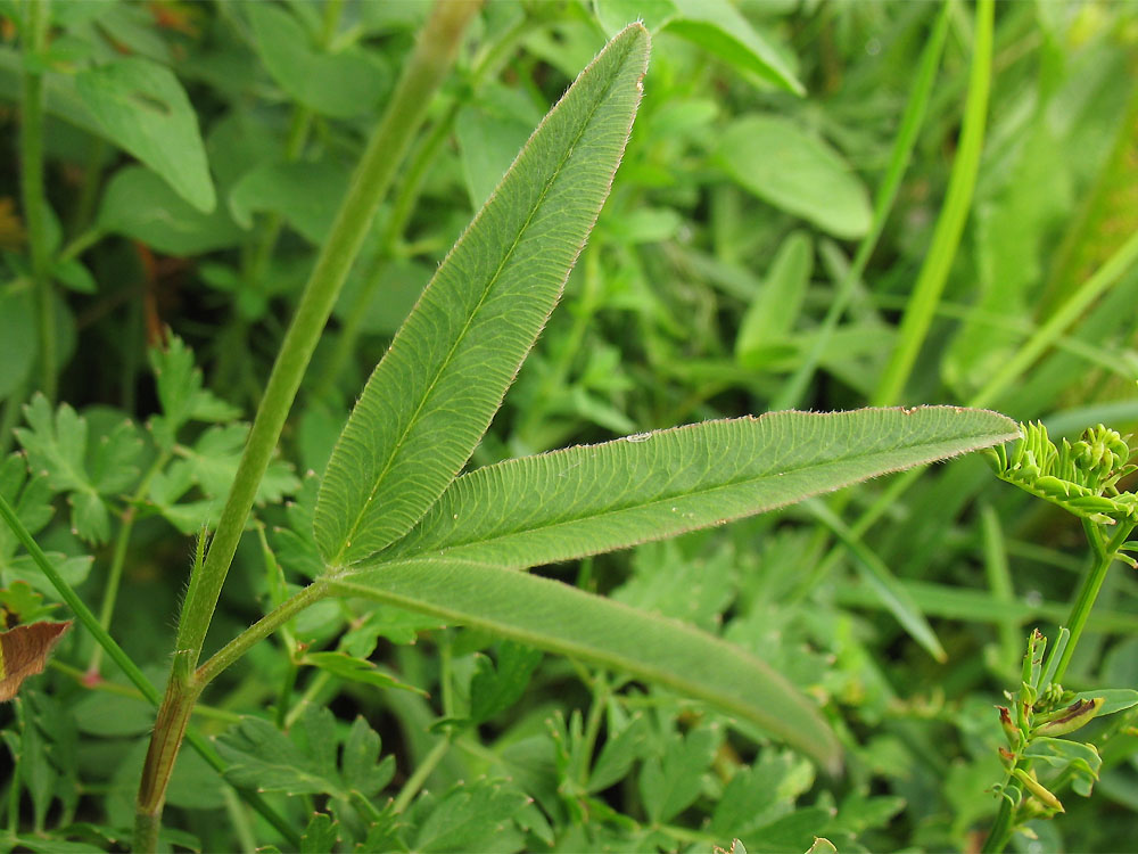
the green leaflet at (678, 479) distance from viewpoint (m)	0.106
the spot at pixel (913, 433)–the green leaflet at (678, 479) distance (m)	0.018
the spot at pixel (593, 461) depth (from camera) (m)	0.105
